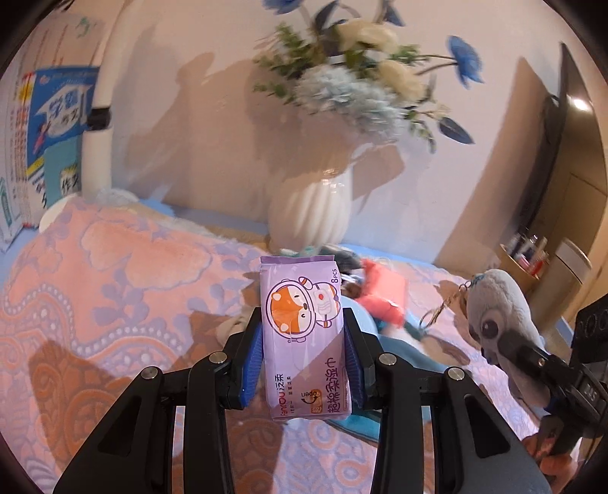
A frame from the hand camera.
Input: depth from camera for the spot at pixel 256,297
In centimetres, please.
Output: 20.5 cm.
Input: Measure how far the orange patterned cloth seen at 114,274 and the spot at pixel 404,178 are from each other. In centimetres, please. Not visible? Then just say "can't see it".
Output: 39.9 cm.
Input: The spot at pixel 129,141 — depth in centimetres?
Output: 25.0 cm.
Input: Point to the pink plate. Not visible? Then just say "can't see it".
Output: can't see it
Input: Find a pink pouch. Give the pixel, then the depth in centimetres. Not visible? Then just say "can't see it".
Output: 384,293, 16.6 cm
